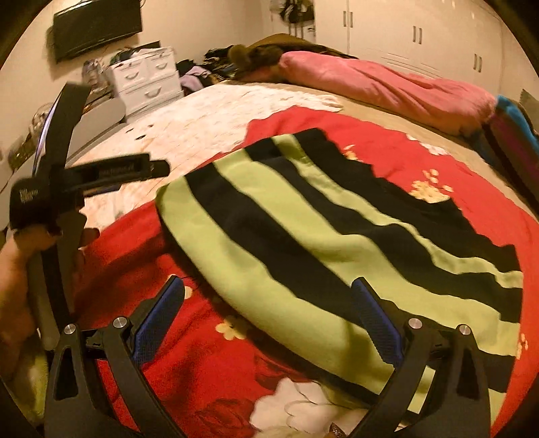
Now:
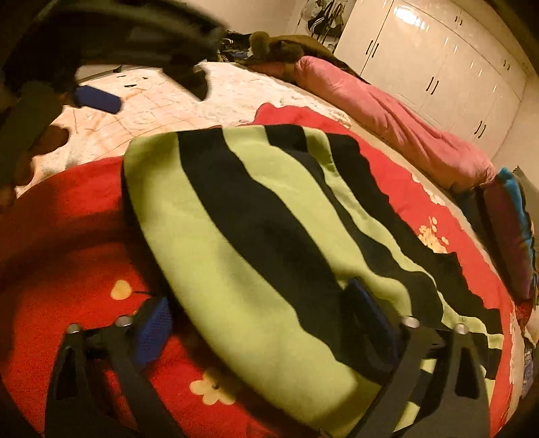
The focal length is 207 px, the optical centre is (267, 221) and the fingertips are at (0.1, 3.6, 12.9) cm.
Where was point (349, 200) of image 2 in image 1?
[322, 182]
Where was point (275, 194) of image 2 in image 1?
[251, 198]
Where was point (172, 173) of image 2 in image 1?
[187, 202]
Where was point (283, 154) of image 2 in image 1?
[259, 165]
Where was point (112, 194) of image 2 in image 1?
[153, 225]
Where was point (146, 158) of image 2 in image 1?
[168, 198]
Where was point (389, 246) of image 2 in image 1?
[362, 209]
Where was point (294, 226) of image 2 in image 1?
[264, 215]
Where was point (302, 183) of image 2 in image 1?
[271, 183]
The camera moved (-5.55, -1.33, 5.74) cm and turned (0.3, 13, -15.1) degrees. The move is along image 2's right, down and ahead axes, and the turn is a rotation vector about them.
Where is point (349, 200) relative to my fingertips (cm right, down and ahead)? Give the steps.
In image 1: (322, 182)
Lens distortion: small
Corrected for the turn = (322, 182) rotated by (-0.3, -13, 15.1) degrees = (282, 194)
Disparity in x = 282 - 349 = -67 px
Pixels from centre = 282 - 267 = 15 px
Depth = (focal length * move right - pixels from centre * move ahead) / disparity = (207 * (-5.55) - 15 * 5.74) / (-67) = (-1148.85 - 86.1) / (-67) = -1234.95 / (-67) = 18.4 cm
Right of the camera ≈ 7.8 cm
Down from the camera ≈ -1.9 cm
From the fingertips = (right, down, depth) - fingertips = (7.8, -1.9, 18.4) - (0.1, 3.6, 12.9) = (7.7, -5.5, 5.5) cm
Between the fingers? no
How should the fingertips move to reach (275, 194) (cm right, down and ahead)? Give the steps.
In image 1: (251, 198)
Lens distortion: small
Corrected for the turn = (251, 198) rotated by (-0.3, -13, 15.1) degrees = (209, 188)
Disparity in x = 209 - 275 = -66 px
Pixels from centre = 209 - 267 = -58 px
Depth = (focal length * move right - pixels from centre * move ahead) / disparity = (207 * (-5.55) - (-58) * 5.74) / (-66) = (-1148.85 - (-332.92)) / (-66) = -815.93 / (-66) = 12.4 cm
Right of the camera = (x - centre x) * depth / focal length = (275 - 267) * 12.4 / 207 = 0.5 cm
Down from the camera = (y - centre y) * depth / focal length = (194 - 221) * 12.4 / 207 = -1.6 cm
From the fingertips = (right, down, depth) - fingertips = (0.5, -1.6, 12.4) - (0.1, 3.6, 12.9) = (0.4, -5.2, -0.5) cm
Between the fingers? no
